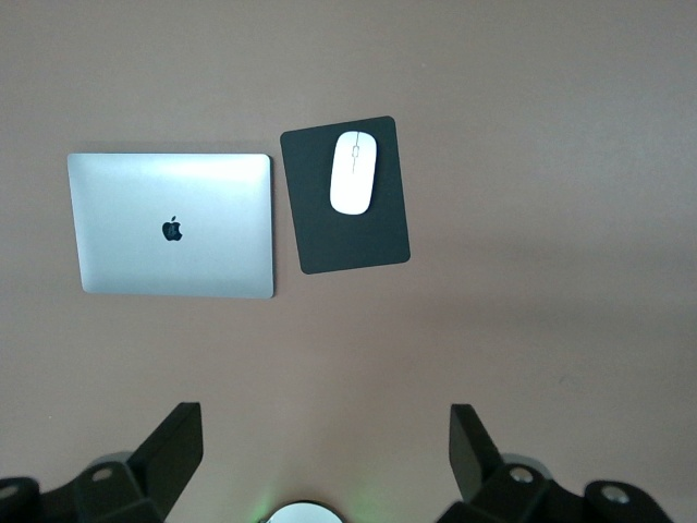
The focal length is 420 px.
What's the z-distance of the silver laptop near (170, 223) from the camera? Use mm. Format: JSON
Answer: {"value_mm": 625}
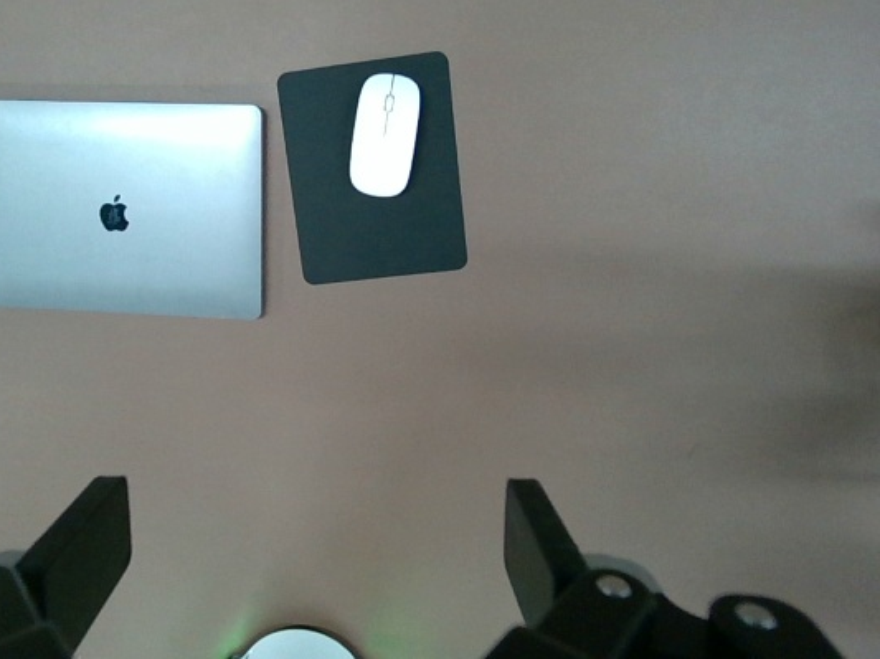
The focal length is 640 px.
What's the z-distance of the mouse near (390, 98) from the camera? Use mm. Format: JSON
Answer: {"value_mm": 589}
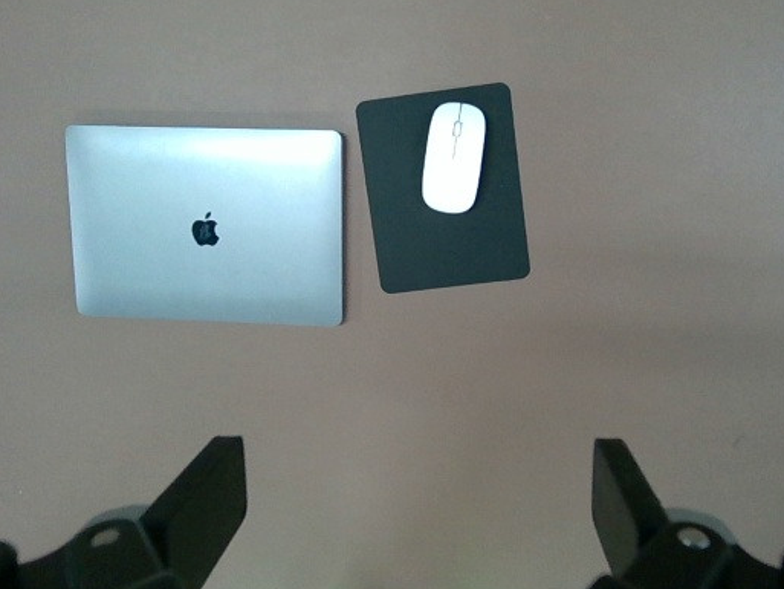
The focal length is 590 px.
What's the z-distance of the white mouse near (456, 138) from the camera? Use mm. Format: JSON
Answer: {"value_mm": 607}
